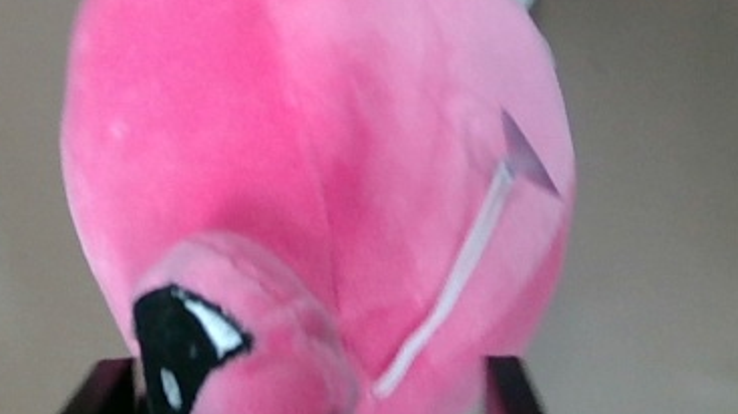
With depth held fixed, what translation aligns the gripper with the pink toy at (318, 157)?
[1] right: 0.003 metres, down: 0.051 metres [2] right: 0.003 metres, up: 0.051 metres
2
Camera distance of the pink toy at (318, 157)?
[1] 0.683 metres [2] 0.145 metres [3] 0.315 metres
2
